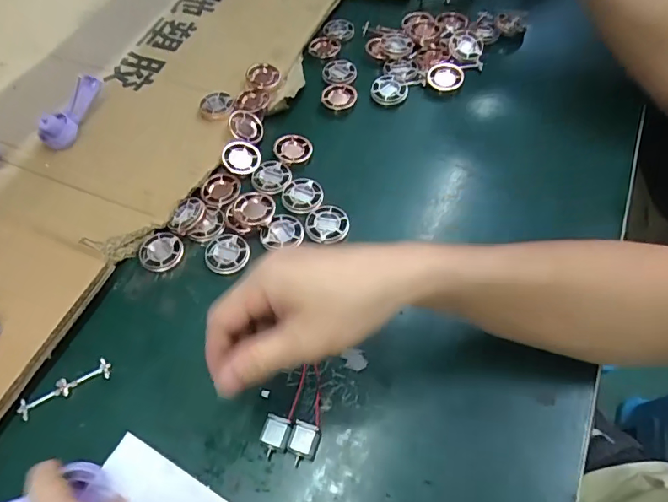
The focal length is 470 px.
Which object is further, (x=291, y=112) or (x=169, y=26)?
(x=169, y=26)

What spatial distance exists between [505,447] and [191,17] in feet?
1.964

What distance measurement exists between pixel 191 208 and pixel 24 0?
0.534 m

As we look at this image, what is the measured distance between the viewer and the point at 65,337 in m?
0.373

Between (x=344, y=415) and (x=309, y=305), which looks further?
(x=344, y=415)

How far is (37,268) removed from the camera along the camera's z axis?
1.272ft

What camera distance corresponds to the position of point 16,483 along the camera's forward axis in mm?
321

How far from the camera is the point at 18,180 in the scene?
46.5 cm

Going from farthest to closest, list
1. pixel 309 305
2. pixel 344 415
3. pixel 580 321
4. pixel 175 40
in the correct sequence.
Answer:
pixel 175 40
pixel 344 415
pixel 580 321
pixel 309 305

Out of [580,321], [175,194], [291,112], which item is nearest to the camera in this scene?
[580,321]

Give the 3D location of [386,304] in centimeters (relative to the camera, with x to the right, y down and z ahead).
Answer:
(2.9, 3.0, 26.9)

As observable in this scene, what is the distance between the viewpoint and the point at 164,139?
500 mm

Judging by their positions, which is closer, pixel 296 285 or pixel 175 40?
pixel 296 285

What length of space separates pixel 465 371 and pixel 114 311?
0.296 m

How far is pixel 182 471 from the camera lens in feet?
1.063

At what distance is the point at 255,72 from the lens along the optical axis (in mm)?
529

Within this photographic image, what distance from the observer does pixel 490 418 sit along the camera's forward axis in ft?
1.136

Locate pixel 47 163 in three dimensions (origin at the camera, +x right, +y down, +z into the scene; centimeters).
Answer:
(-30.6, -9.4, 48.1)

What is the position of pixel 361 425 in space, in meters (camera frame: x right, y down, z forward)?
(0.019, 0.126, 0.342)

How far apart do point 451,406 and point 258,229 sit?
0.218 m

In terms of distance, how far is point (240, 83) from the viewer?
0.541 meters

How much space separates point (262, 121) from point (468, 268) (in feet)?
1.035

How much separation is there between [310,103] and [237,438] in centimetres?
35.5
